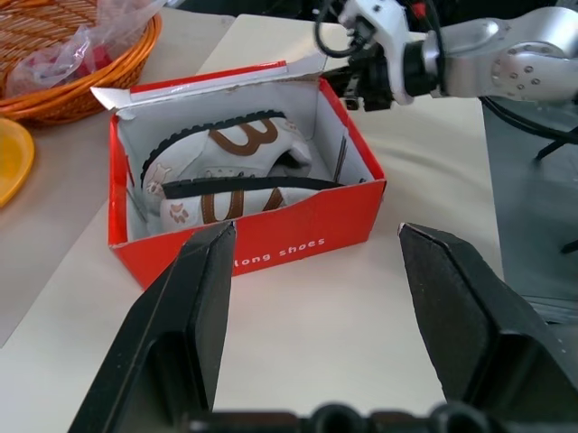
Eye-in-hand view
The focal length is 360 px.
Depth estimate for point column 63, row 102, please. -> 32.2 centimeters
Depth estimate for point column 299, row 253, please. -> 28.4 centimeters
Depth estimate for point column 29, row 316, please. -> 26.0 centimeters
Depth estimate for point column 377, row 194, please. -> 25.0 centimeters
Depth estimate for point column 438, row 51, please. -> 27.6 centimeters
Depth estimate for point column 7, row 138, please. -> 33.9 centimeters
